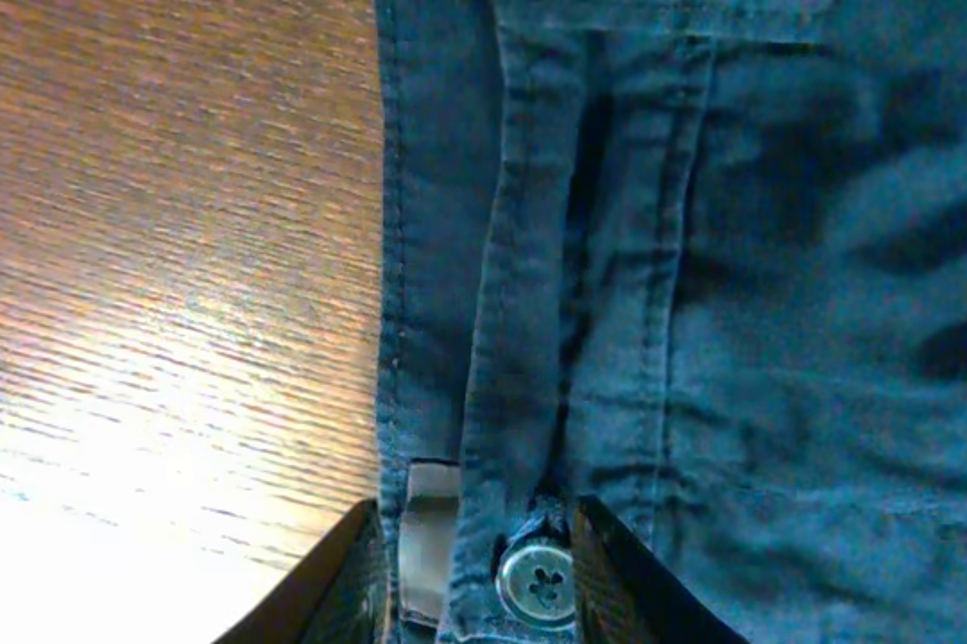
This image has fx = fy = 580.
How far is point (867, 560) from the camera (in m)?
0.114
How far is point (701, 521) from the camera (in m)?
0.115
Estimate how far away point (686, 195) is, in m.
0.098
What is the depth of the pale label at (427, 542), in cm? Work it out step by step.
Actual size ≈ 1.0 cm
Edge pixels: (399, 538), (452, 546)
Apparent size = √((452 - 399)² + (546 - 538)²) = 54 px
Distance from the camera = focal length × actual size / apparent size = 580 × 1.0 / 54 = 10.7 cm
